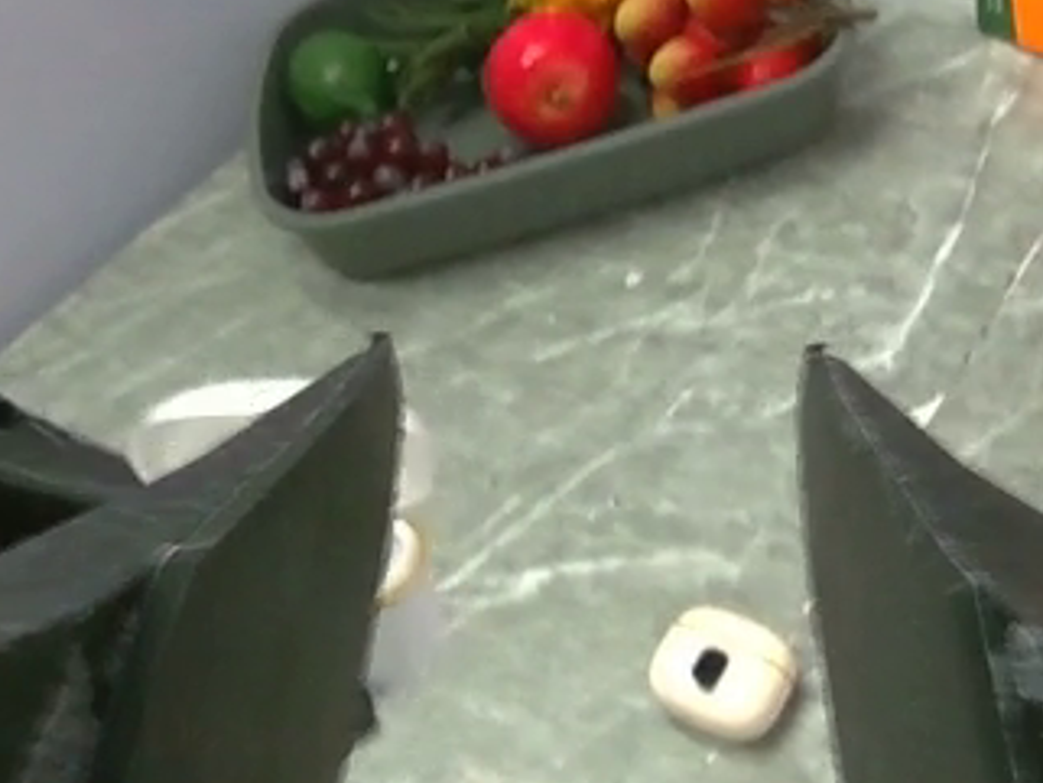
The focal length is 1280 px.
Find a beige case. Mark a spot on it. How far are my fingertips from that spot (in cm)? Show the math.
Where the fingertips would meet: pixel (592, 385), depth: about 14.9 cm
Beige case: pixel (719, 670), depth: about 48.8 cm
Forward = object depth - fingertip depth = 48.8 - 14.9 = 33.9 cm
Right of the fingertips: about 3.7 cm
Down from the fingertips: about 15.2 cm
Total distance = sqrt(forward^2 + right^2 + down^2) = sqrt(33.9^2 + 3.7^2 + 15.2^2) = 37.3 cm
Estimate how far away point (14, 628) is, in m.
0.07
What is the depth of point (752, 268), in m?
0.67
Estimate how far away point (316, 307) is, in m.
0.72
